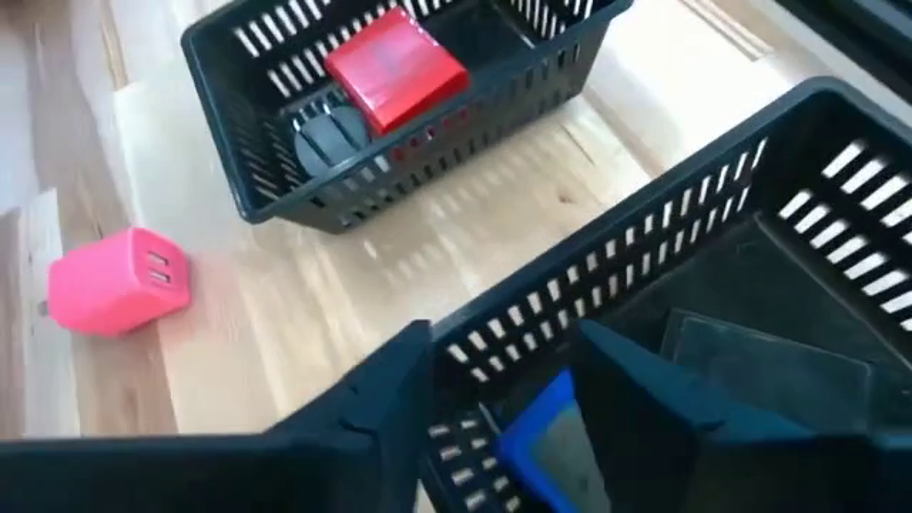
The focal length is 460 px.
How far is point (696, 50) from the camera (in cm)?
20.9
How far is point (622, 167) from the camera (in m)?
0.196
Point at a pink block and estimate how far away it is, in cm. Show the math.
Position in the image: (118, 282)
Edge pixels: (100, 241), (133, 326)
Apparent span = √((133 − 100)² + (326 − 241)²) = 91 px
True span ≈ 3.9 cm
Distance = focal length × true span / apparent span = 460 × 3.9 / 91 = 19.7 cm
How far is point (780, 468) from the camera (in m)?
0.045
